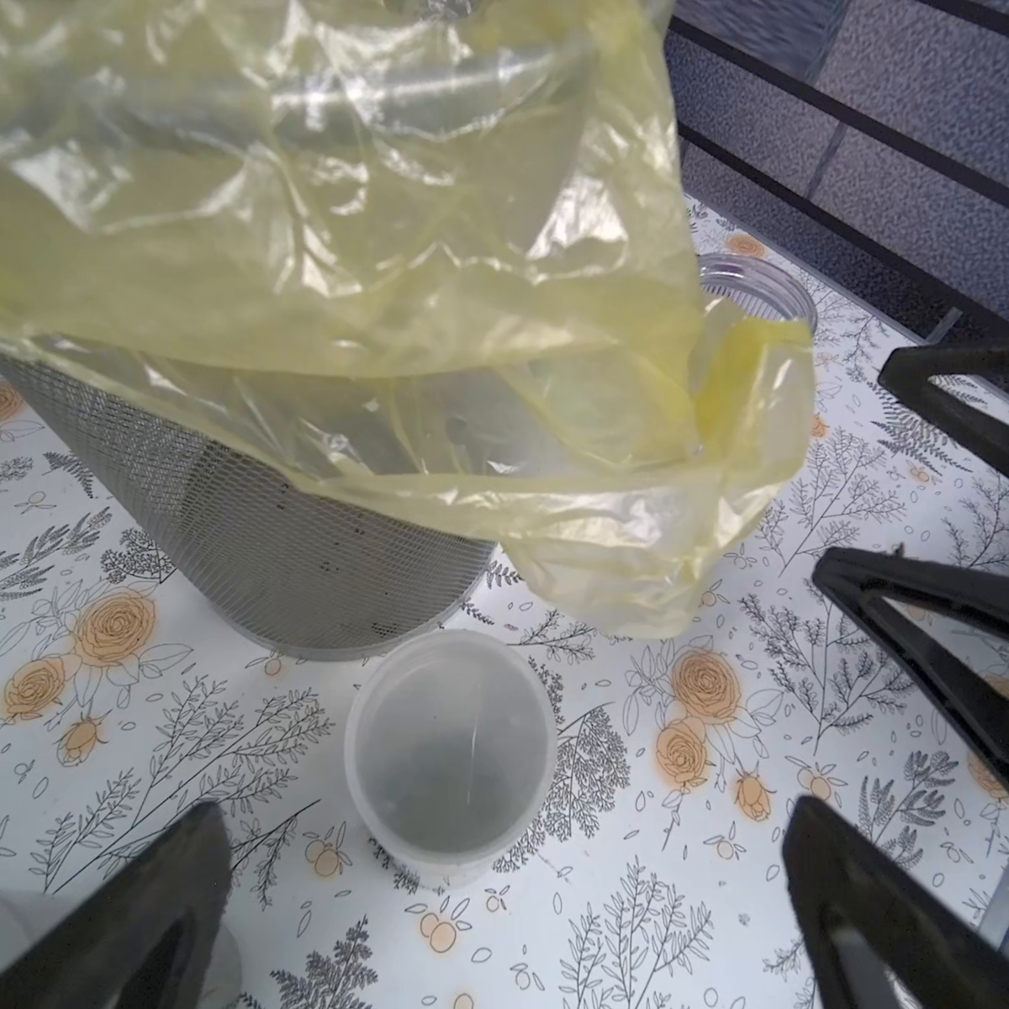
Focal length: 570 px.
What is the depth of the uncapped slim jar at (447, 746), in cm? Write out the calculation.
Real size ~ 6.6 cm
Endpoints: (370, 669), (529, 828)
Apparent size = sqrt((529 - 370)**2 + (828 - 669)**2) = 225 px
Depth = focal length * real size / apparent size = 570 * 6.6 / 225 = 16.7 cm
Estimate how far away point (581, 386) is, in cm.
11.5
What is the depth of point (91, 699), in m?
0.285
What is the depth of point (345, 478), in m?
0.112
